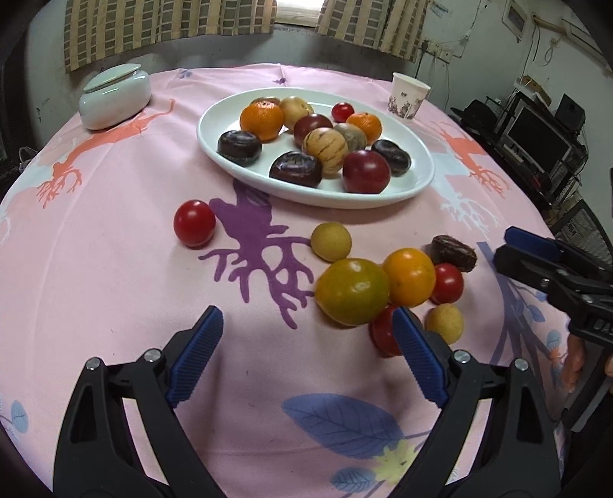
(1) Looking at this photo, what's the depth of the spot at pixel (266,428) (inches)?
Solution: Approx. 3.6 in
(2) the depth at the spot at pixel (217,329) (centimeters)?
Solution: Approx. 10.4 cm
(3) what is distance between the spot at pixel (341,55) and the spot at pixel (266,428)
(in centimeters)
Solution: Approx. 115.9 cm
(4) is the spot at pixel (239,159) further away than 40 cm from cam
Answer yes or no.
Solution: No
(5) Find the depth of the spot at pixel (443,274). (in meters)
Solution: Approx. 0.141 m
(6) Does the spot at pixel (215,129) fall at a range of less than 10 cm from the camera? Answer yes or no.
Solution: No
